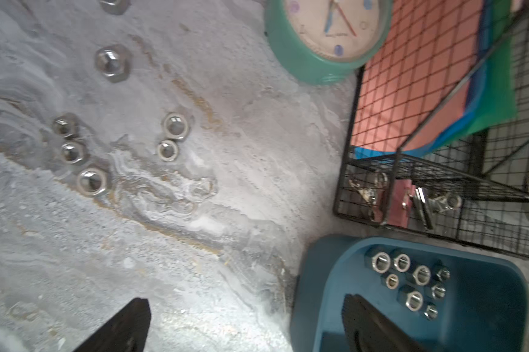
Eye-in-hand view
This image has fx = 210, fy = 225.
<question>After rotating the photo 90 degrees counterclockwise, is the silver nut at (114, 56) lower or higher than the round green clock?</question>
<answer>lower</answer>
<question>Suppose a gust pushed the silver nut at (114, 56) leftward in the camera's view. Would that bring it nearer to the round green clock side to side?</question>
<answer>no</answer>
